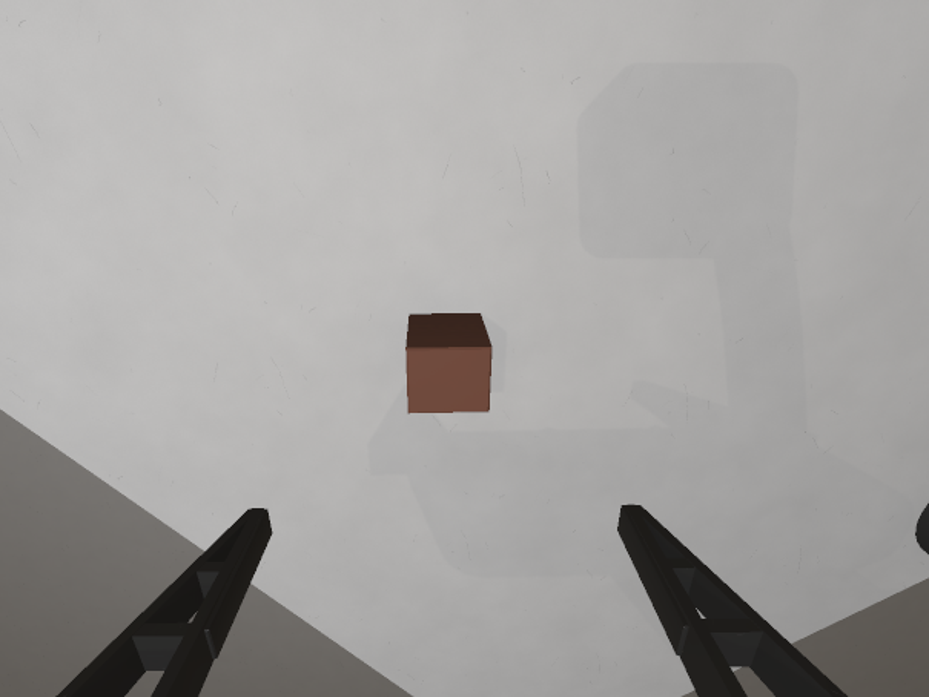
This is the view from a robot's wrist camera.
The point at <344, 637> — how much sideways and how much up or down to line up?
7.8 centimeters to the left, 28.1 centimeters down.
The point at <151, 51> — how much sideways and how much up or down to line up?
13.7 centimeters to the left, 13.1 centimeters up.
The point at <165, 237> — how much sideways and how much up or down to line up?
15.0 centimeters to the left, 4.4 centimeters up.
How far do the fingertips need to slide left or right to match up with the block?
0.3 centimeters to the right.
